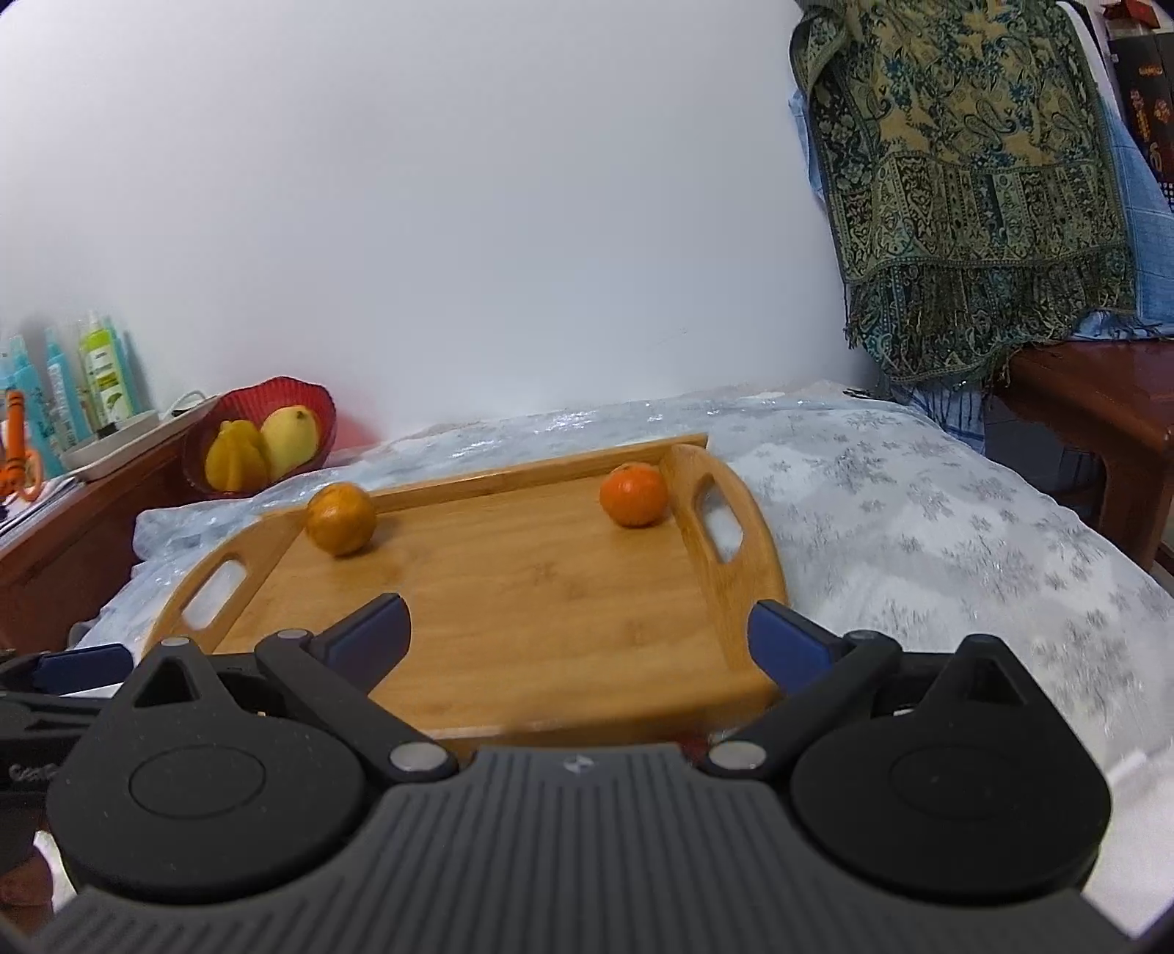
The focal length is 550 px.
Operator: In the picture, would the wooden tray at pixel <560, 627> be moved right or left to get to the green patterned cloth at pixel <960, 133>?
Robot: right
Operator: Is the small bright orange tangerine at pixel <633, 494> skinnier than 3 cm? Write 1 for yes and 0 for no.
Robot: 0
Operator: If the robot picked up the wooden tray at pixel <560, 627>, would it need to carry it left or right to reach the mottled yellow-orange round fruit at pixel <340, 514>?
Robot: left
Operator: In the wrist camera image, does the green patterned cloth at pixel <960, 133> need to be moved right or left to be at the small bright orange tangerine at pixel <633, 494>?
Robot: left
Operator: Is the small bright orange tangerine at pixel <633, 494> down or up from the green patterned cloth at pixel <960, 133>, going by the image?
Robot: down
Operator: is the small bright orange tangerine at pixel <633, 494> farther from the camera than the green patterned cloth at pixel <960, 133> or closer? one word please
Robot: closer
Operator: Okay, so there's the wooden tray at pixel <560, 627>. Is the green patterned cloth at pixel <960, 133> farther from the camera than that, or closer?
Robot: farther
